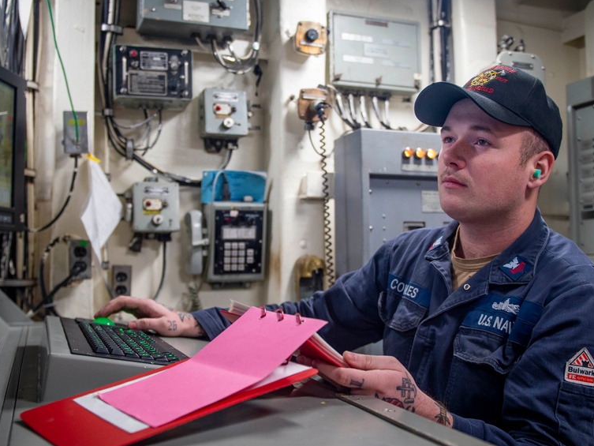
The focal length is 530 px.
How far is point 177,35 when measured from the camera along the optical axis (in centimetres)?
262

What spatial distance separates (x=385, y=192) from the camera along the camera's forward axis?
8.42 feet

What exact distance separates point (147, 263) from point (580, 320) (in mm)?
2040

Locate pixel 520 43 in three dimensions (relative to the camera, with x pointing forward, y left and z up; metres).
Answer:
(2.87, -1.19, 0.95)

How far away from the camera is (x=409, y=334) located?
1.27 m

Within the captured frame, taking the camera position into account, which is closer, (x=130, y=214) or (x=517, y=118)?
(x=517, y=118)

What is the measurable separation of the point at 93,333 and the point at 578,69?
372 cm

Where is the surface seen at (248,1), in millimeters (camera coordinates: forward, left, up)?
(2629, 238, 1093)

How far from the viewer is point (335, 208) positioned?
2.62 metres

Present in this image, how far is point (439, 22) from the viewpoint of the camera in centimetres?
306

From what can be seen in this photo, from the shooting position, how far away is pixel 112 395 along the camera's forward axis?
2.19ft

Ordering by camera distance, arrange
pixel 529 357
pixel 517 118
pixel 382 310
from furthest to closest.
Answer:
pixel 382 310 → pixel 517 118 → pixel 529 357

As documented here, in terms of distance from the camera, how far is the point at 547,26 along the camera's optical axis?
11.7ft

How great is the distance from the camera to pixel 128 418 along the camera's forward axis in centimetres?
59

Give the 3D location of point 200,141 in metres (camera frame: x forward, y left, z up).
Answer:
(2.70, 0.49, 0.41)

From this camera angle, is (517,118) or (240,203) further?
(240,203)

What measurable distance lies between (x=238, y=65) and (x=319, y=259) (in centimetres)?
108

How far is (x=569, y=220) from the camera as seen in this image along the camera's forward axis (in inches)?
129

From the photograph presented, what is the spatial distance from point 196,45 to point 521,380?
7.54 feet

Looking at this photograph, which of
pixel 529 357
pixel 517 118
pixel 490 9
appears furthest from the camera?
pixel 490 9

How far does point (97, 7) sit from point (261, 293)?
1602mm

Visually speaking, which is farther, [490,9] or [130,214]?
[490,9]

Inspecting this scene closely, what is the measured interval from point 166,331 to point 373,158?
4.91 ft
